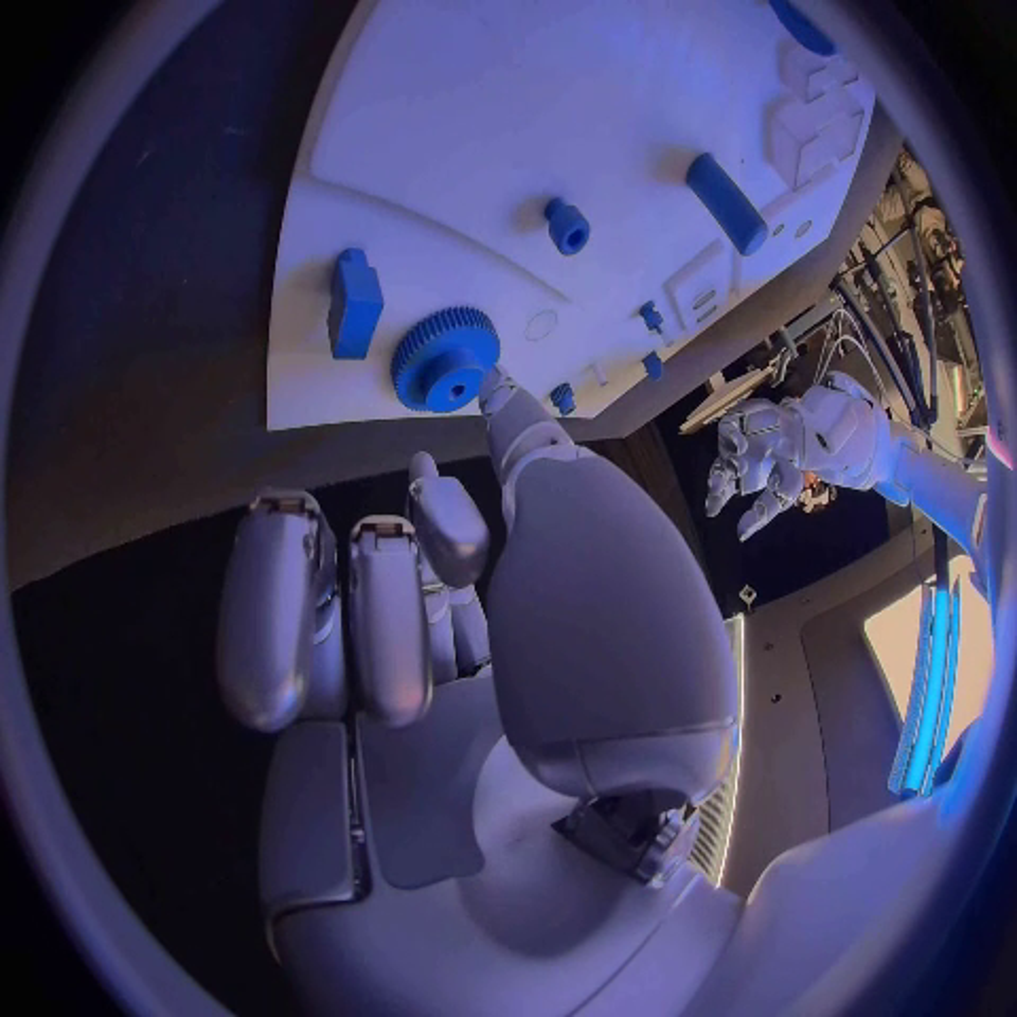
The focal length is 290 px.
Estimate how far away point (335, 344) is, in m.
0.073
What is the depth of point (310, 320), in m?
0.085
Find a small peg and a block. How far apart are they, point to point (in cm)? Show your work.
Small peg: pixel (564, 223), depth ≈ 8.3 cm
Block: pixel (354, 304), depth ≈ 6.6 cm
Gap across the image ≈ 7.4 cm
Depth gap = 8.3 - 6.6 = 1.7 cm
Straight-line distance = sqrt(gap across the image^2 + depth gap^2) = sqrt(7.4^2 + 1.7^2) = 7.6 cm
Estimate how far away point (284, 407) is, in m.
0.113
